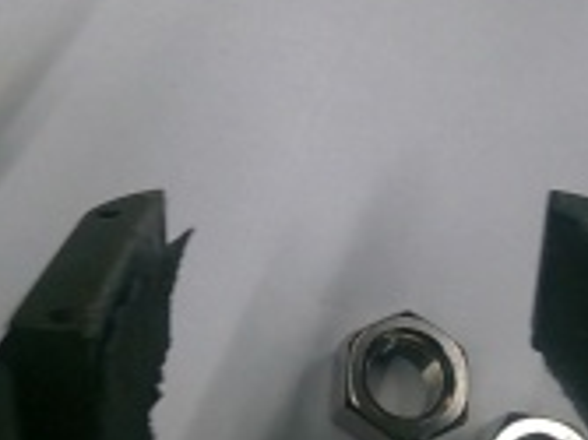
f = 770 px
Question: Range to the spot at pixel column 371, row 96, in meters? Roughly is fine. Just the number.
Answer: 0.16

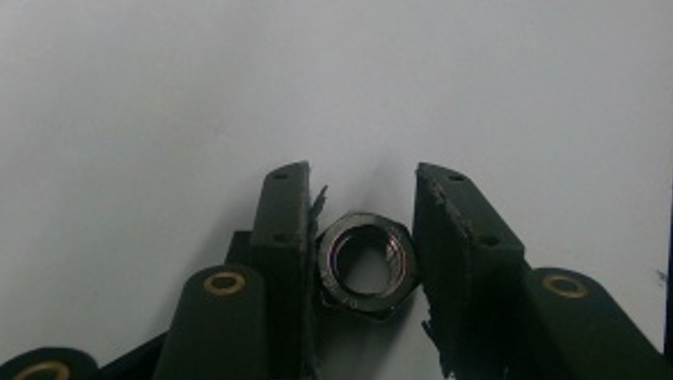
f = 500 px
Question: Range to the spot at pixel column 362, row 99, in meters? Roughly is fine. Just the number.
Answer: 0.13

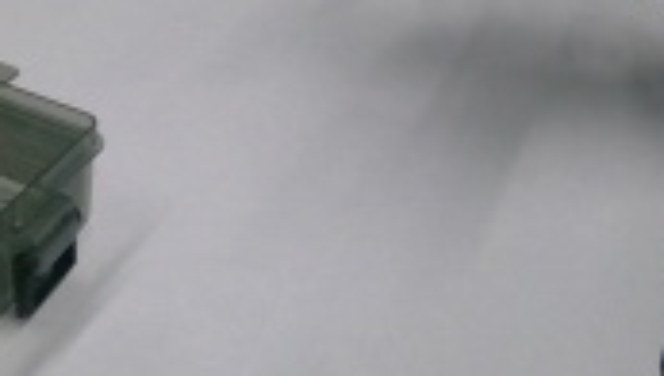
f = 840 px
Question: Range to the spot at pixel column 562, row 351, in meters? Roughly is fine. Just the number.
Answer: 0.28

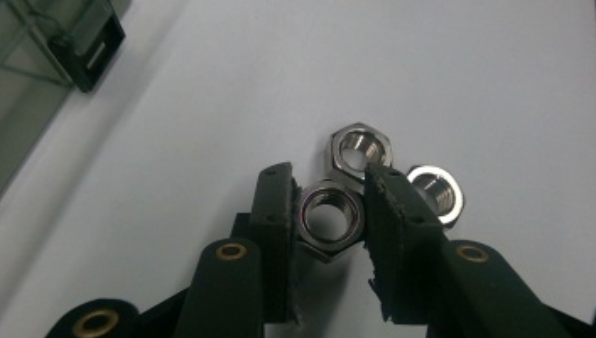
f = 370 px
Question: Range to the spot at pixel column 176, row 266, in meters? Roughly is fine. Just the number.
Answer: 0.11

